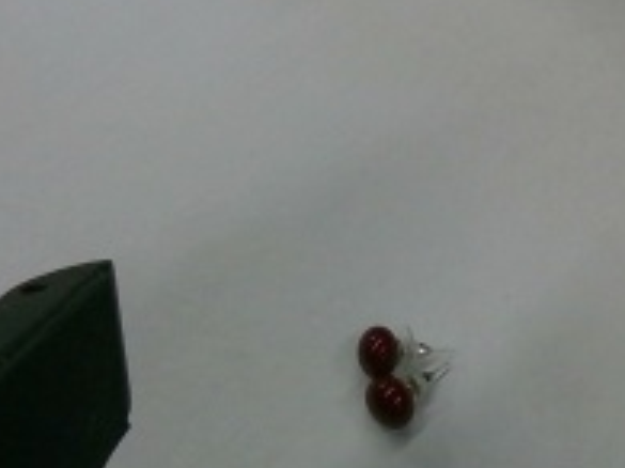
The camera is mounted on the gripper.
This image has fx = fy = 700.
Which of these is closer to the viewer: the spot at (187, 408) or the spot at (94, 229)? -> Looks like the spot at (187, 408).
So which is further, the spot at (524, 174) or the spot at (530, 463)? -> The spot at (524, 174) sits farther back.
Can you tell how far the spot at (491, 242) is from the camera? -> Estimated at 16.8 cm.
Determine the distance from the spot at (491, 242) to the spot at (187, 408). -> approx 8.1 cm
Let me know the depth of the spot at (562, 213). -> 16.9 cm or so.
